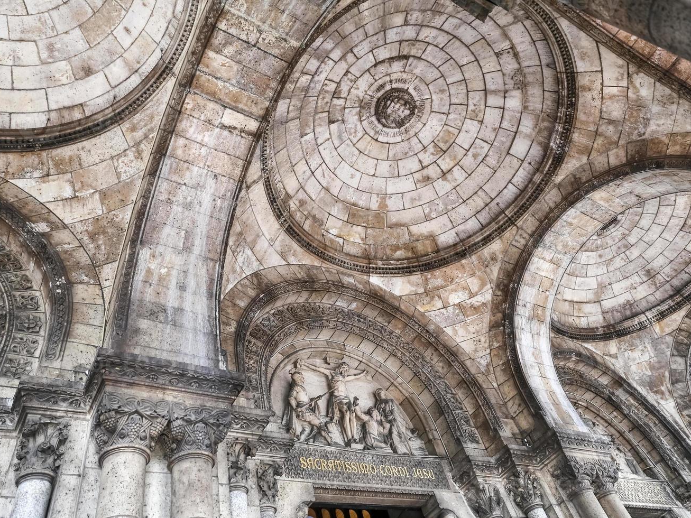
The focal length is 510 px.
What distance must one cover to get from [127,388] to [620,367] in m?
9.93

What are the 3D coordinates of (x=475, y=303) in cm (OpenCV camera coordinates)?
(222, 76, 872)

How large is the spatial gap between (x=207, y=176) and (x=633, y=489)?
904 cm

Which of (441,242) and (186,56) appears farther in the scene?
(441,242)

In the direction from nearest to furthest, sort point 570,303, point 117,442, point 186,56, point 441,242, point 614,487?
point 117,442 < point 186,56 < point 614,487 < point 441,242 < point 570,303

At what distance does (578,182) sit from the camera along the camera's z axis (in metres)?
8.03

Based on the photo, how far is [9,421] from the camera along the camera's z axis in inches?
189

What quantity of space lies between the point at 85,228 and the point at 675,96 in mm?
7810

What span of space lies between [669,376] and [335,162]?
8286 millimetres

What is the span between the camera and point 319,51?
702cm

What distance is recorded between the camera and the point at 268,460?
234 inches

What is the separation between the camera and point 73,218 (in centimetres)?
620

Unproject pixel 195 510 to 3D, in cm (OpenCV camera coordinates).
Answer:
(-116, 195, 399)

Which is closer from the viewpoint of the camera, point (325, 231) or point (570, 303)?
point (325, 231)

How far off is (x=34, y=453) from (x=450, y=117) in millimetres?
7066

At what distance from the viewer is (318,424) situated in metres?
7.13

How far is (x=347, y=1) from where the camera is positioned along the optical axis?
21.3ft

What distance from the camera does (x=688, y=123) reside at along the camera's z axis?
22.6 ft

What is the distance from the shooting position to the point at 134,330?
5022 mm

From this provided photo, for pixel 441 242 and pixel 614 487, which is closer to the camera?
pixel 614 487

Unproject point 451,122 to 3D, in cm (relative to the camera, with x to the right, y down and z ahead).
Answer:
(173, -223, 836)

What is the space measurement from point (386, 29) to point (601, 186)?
13.2 ft

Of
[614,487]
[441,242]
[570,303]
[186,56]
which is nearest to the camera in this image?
[186,56]
